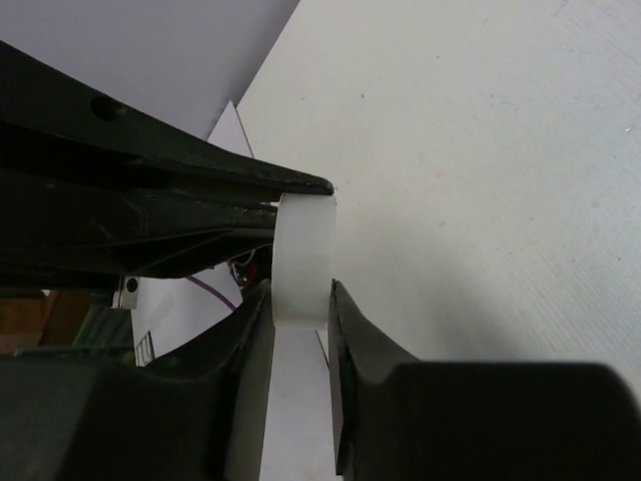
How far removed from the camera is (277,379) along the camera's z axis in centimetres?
51.8

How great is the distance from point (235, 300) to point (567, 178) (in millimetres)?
479

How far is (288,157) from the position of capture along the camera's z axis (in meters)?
0.57

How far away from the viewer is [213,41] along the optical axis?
641 mm

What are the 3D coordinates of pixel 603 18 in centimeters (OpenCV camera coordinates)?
(20.9, -16.8, 28.7)

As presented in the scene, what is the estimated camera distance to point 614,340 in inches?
10.16

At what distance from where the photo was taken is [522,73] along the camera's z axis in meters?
0.33

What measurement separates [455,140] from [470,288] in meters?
0.14

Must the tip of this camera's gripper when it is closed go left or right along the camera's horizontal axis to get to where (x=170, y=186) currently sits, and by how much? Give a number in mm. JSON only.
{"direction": "left", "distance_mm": 48}

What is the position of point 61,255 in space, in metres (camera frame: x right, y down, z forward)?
(-0.083, 0.003, 0.124)

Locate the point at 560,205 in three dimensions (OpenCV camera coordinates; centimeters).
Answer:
(18.1, -3.1, 29.3)

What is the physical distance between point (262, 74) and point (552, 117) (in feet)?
1.60

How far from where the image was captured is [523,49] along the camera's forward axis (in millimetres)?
329

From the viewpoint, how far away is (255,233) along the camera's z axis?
0.506ft

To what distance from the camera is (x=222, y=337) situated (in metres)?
0.09

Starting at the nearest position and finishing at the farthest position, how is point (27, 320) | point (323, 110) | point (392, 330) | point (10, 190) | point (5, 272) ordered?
point (10, 190) < point (5, 272) < point (392, 330) < point (323, 110) < point (27, 320)

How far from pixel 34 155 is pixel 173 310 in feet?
2.43

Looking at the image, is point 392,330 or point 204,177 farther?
point 392,330

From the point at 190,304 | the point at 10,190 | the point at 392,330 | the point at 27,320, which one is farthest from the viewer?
the point at 27,320

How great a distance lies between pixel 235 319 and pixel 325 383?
377mm

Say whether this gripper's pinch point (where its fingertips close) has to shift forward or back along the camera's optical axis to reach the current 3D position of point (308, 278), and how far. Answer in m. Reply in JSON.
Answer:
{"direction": "back", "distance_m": 0.023}

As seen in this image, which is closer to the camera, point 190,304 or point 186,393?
point 186,393

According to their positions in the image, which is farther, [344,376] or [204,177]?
[204,177]

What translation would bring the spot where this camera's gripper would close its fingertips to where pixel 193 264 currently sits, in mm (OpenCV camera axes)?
(-49, -9, 20)

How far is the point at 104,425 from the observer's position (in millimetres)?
37

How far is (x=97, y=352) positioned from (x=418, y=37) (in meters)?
3.44

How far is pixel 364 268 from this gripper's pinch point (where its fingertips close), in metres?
0.29
